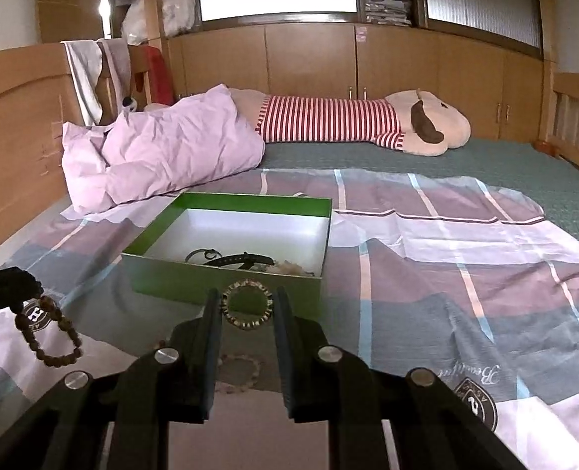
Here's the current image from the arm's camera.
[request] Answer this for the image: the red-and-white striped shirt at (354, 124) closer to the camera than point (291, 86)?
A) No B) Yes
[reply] B
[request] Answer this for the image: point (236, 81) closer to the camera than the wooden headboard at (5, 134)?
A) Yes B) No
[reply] B
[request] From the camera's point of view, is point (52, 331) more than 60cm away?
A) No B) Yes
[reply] A
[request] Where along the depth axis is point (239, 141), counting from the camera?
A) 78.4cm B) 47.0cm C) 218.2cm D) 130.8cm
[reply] A
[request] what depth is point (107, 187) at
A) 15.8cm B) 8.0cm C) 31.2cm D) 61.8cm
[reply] D
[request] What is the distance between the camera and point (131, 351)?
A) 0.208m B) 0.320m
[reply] B
